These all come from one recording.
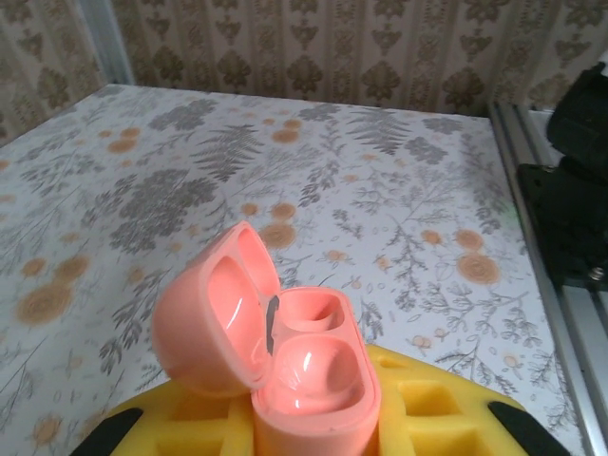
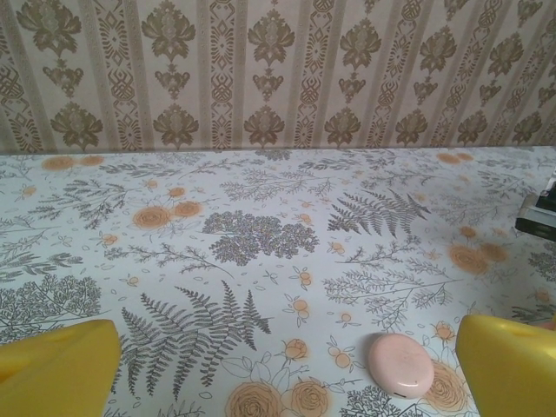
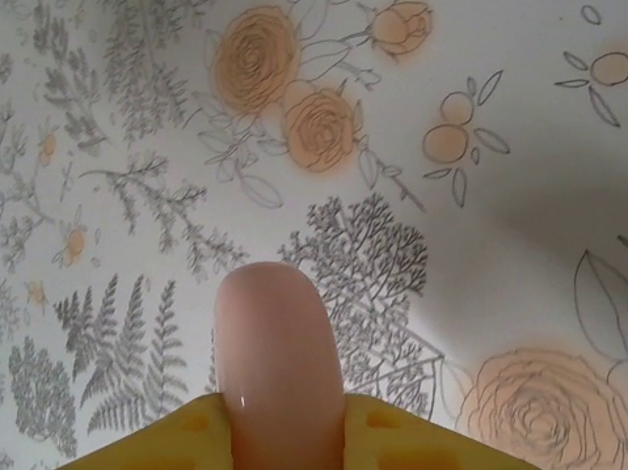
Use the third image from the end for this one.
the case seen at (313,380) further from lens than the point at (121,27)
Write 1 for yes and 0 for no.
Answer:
0
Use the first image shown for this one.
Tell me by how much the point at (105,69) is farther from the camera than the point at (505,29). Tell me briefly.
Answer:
Estimated 184 mm.
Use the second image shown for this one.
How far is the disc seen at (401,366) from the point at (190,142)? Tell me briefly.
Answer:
Best guess: 449 mm.
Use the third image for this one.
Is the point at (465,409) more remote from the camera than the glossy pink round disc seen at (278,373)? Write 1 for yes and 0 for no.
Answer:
1
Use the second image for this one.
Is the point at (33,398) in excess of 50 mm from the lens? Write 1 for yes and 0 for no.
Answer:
1
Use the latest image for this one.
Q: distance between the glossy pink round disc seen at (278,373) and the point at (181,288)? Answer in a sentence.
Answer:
The distance is about 130 mm.
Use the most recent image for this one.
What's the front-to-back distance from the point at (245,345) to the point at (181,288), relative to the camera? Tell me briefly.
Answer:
118 mm, approximately.
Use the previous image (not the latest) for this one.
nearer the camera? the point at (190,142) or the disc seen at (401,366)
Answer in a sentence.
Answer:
It looks like the disc seen at (401,366) is nearer.
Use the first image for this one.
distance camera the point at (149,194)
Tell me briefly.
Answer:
Close to 449 mm.
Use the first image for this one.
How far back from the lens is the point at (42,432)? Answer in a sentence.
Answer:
I'd say 248 mm.
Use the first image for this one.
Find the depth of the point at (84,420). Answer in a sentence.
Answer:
The depth is 254 mm.
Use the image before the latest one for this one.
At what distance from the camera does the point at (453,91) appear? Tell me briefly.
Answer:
Estimated at 612 mm.
